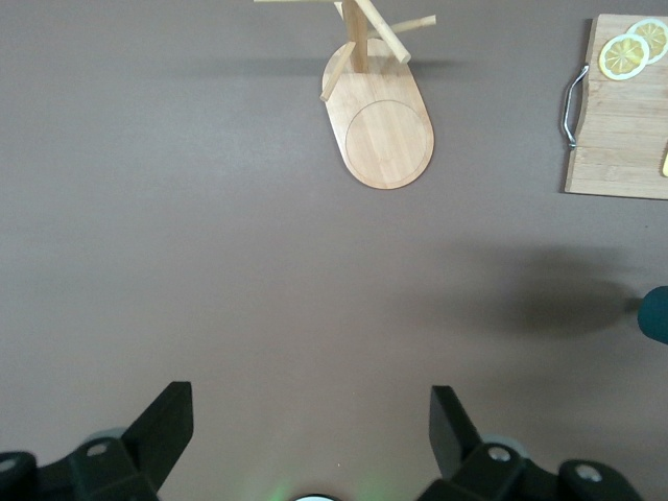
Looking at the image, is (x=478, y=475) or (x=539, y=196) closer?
(x=478, y=475)

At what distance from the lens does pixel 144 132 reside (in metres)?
0.627

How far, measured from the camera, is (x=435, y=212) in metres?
0.616

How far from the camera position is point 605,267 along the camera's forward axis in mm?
611

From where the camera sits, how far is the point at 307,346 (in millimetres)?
665

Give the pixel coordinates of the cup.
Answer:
[657, 314]

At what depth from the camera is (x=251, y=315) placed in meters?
0.663

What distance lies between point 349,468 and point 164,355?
0.372m

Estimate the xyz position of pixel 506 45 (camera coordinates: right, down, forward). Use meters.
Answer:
(0.241, -0.298, 0.570)

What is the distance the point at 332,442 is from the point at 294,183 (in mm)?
440

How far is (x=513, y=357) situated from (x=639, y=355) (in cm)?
19.3

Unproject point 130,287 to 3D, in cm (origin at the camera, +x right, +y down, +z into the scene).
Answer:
(-34.3, 5.4, 67.0)

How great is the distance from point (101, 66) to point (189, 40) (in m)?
0.145

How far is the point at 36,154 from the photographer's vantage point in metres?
0.645

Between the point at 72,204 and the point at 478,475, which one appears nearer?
the point at 478,475

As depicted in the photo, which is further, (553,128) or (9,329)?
(9,329)

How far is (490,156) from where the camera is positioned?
59.7 cm

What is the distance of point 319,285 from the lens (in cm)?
64.7
